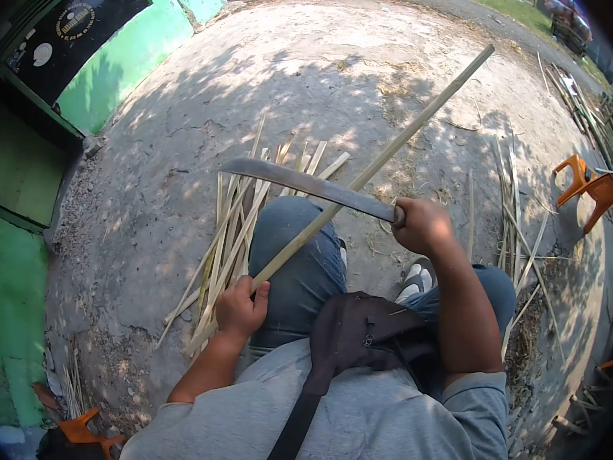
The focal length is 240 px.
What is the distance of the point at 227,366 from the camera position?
0.339 m

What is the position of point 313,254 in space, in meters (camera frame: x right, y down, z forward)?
(0.012, 0.043, 0.408)

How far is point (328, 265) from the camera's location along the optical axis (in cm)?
42.6

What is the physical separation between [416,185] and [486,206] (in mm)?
341

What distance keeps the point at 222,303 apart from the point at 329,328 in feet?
0.643

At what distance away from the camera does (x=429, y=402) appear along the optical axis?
233 mm

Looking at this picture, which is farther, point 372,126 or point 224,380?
point 372,126

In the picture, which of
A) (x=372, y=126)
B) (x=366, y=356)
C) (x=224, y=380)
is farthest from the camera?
(x=372, y=126)

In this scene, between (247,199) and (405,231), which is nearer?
(405,231)

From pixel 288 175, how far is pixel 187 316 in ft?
2.345

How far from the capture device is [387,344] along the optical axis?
0.956 feet

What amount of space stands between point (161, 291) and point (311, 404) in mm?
834

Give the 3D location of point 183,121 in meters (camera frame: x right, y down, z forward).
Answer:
(-0.674, -0.603, 1.076)

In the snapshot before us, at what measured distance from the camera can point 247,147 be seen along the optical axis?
3.182 feet

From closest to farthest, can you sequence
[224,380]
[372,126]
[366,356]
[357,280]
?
[366,356], [224,380], [357,280], [372,126]

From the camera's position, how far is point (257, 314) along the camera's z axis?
38.8 cm

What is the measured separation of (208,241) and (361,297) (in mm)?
648

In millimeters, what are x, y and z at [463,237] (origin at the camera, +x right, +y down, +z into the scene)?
(598, 24, 749)

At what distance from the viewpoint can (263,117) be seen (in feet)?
3.227

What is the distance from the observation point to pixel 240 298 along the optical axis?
15.22 inches

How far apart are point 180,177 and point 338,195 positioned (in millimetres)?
881

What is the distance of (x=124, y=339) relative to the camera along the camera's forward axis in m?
0.748

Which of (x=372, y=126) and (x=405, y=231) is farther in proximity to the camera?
(x=372, y=126)
